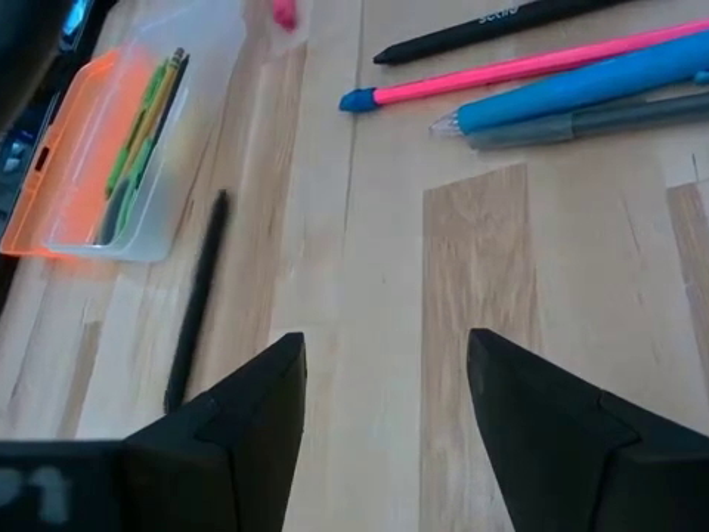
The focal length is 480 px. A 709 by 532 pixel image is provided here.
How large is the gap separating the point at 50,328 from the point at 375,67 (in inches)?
13.68

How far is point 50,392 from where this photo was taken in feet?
1.193

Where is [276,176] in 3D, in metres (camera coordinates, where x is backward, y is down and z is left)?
(-0.288, -0.054, 0.047)

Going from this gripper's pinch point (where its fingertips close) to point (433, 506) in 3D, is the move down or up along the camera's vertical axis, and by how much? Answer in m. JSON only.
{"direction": "down", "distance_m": 0.064}

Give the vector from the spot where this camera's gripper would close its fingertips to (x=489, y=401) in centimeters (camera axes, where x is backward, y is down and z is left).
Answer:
(1.6, 0.6, -1.8)

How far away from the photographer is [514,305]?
175mm

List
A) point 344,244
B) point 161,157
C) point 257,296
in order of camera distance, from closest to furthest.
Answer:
point 344,244 → point 257,296 → point 161,157

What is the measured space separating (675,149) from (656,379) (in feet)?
0.253

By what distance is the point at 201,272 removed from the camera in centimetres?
29.7

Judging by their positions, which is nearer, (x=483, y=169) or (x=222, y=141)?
(x=483, y=169)

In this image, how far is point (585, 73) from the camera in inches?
7.01

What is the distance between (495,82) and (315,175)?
0.105m

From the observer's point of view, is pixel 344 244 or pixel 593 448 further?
pixel 344 244

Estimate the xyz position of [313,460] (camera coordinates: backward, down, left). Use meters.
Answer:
(-0.202, 0.083, 0.017)

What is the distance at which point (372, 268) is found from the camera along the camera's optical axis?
0.220 metres

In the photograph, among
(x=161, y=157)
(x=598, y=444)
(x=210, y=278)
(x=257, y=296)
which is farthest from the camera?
(x=161, y=157)

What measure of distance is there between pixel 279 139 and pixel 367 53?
7.3cm

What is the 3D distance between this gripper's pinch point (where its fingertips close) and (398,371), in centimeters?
8.7

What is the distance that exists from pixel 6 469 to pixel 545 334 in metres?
0.160

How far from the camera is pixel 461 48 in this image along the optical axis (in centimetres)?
23.6

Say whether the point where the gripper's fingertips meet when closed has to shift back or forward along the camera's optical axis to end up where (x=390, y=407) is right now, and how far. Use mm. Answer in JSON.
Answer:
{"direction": "forward", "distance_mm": 80}

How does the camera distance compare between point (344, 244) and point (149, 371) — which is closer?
point (344, 244)

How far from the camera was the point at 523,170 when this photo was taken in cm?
19.2

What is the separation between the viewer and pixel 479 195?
0.200m

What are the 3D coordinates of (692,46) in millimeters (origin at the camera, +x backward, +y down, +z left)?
(-158, -72, -111)

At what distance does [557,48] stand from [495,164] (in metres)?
0.057

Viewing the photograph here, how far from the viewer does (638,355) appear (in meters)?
0.146
